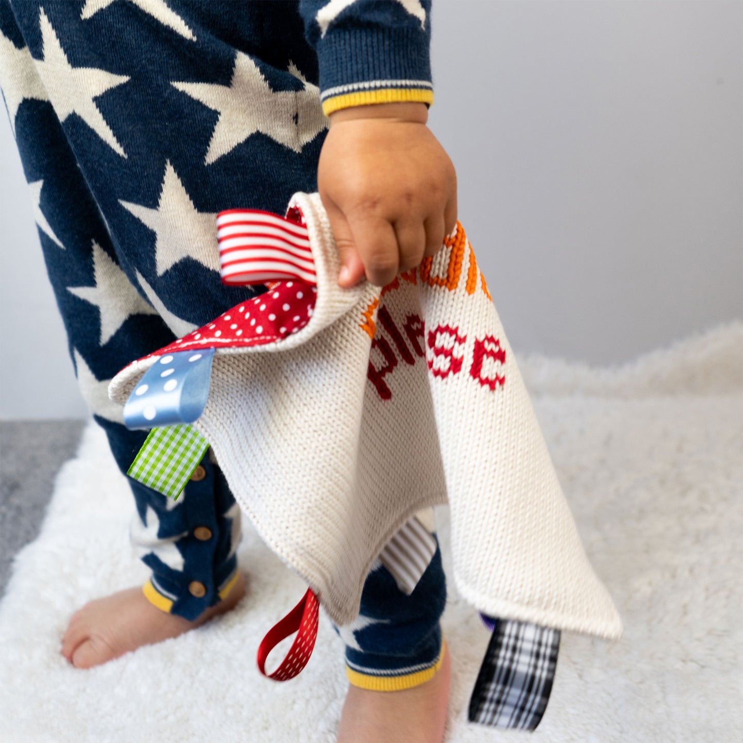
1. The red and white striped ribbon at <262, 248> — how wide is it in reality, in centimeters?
3.4 cm
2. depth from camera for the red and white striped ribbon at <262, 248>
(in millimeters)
504 mm
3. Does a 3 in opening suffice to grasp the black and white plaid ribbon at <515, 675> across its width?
yep
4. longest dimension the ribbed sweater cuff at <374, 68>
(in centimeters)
5.5 cm
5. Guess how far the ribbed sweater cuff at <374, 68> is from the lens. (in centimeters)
52.3 cm
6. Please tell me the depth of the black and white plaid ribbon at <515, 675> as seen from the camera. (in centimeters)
51.1 cm
